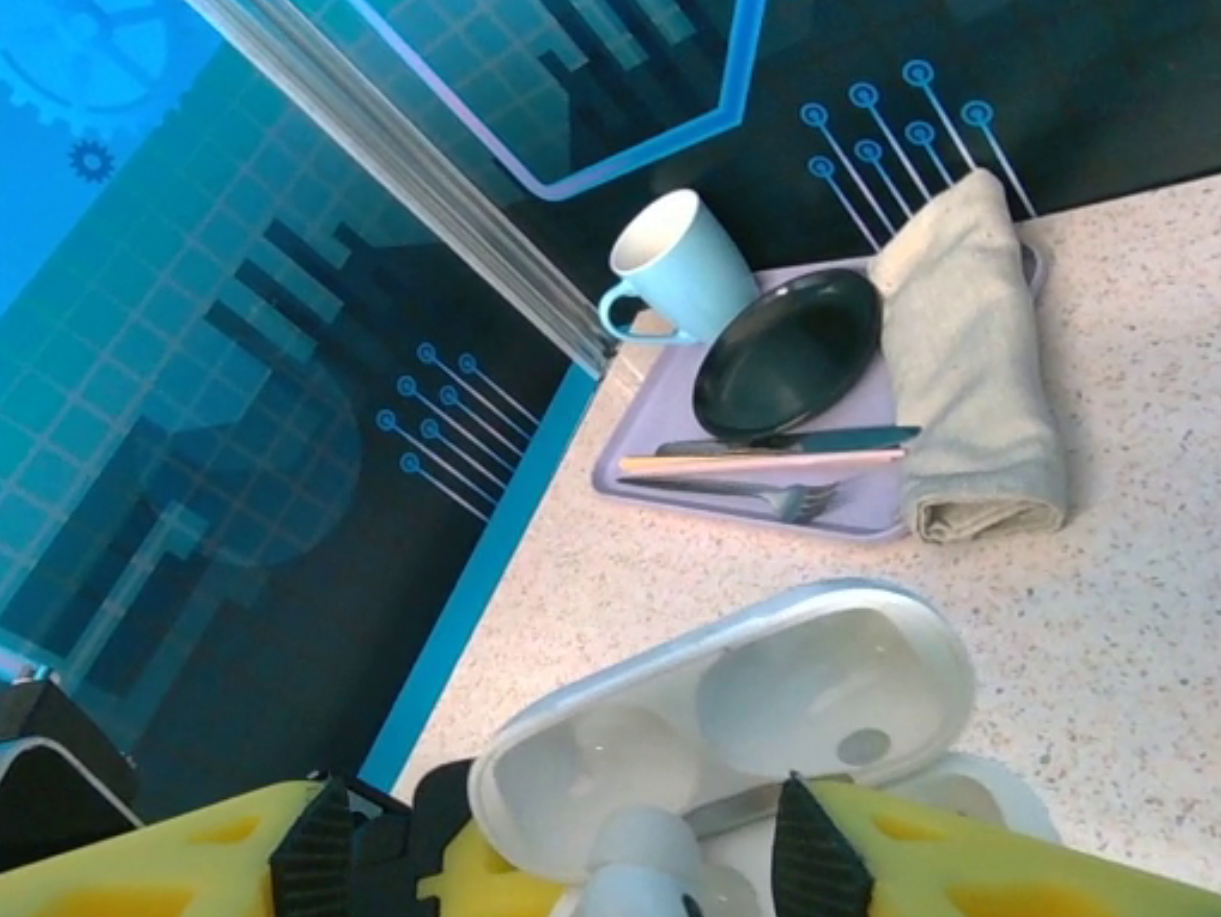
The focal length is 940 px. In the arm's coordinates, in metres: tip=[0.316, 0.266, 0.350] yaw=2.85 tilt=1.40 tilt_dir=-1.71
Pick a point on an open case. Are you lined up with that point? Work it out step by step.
Open case: at (786, 688)
Spot straight below the gripper: (650, 880)
Error right in the image ≈ 0.019 m
Error up in the image ≈ 0.015 m
Image right, in the arm's axes = (cos(yaw), sin(yaw)) = (cos(2.85), sin(2.85)) = (-0.958, 0.287)
Image up, in the arm's axes = (-sin(yaw), cos(yaw)) = (-0.287, -0.958)
Move = error right × image right + error up × image up = 0.019 × (-0.958, 0.287) + 0.015 × (-0.287, -0.958) = (-0.023, -0.009) m
Target = tip + move = (0.316, 0.266) + (-0.023, -0.009) = (0.293, 0.257) m
Distance to move = √((-0.023)² + (-0.009)²) = 0.025 m
Lined up (within 0.02 m)? 0.025 ≥ 0.02, so no
